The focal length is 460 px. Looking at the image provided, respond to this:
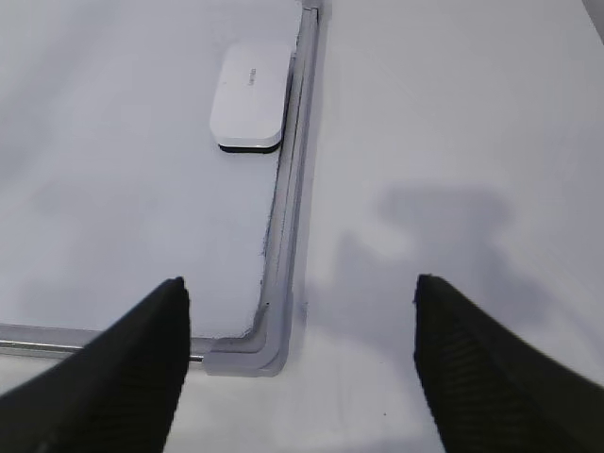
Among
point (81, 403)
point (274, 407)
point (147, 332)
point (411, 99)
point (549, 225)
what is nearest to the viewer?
point (81, 403)

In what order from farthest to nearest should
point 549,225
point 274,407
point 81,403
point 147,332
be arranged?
point 549,225
point 274,407
point 147,332
point 81,403

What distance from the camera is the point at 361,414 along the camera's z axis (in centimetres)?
28.7

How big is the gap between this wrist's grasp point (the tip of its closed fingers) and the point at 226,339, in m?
0.198

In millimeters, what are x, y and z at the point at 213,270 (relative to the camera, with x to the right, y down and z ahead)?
(-66, 45, 338)

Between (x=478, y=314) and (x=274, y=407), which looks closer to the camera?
(x=478, y=314)

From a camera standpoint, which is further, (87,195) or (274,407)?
(87,195)

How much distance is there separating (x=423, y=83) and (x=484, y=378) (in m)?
0.423

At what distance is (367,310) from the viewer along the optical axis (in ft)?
1.072

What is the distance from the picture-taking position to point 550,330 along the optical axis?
0.314 meters

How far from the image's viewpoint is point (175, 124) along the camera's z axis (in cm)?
43.0

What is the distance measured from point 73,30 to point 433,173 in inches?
16.74

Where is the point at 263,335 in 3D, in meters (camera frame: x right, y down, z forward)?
(-0.026, 0.082, 0.302)

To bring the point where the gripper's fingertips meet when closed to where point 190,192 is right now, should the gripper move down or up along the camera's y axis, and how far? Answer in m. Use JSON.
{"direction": "up", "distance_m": 0.039}

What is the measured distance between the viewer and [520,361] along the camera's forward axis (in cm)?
7.9

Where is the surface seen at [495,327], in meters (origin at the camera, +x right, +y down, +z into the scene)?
(0.038, 0.023, 0.092)

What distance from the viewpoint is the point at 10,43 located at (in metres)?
0.511

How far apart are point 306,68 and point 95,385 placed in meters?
0.430

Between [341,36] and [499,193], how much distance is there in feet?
0.829

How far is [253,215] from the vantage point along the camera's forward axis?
36.5 cm

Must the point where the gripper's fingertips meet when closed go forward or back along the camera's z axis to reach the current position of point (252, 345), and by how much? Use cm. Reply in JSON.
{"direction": "forward", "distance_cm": 17.6}

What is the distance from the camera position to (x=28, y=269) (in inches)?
13.54

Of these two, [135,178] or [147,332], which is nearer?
[147,332]

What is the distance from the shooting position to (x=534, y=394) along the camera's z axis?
7.0 cm

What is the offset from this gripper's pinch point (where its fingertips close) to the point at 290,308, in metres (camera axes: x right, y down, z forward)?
(-0.009, 0.044, 0.204)

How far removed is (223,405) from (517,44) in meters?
0.454

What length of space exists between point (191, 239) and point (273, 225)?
0.209 ft
